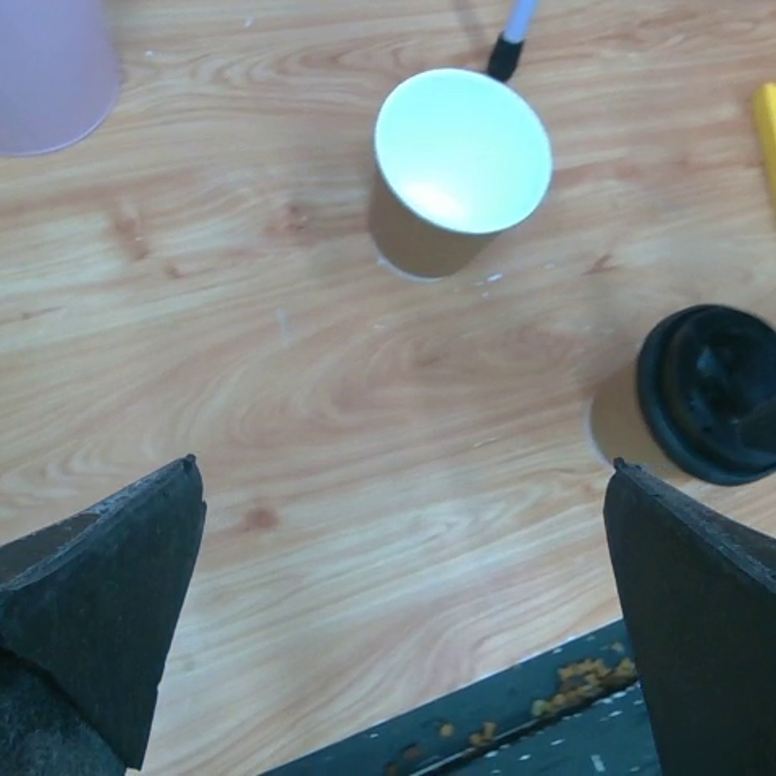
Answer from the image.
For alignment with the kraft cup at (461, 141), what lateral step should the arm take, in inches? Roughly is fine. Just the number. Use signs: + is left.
-1
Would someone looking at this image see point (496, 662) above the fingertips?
no
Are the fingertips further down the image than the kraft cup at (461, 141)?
yes
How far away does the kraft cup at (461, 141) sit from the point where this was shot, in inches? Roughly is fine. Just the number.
13
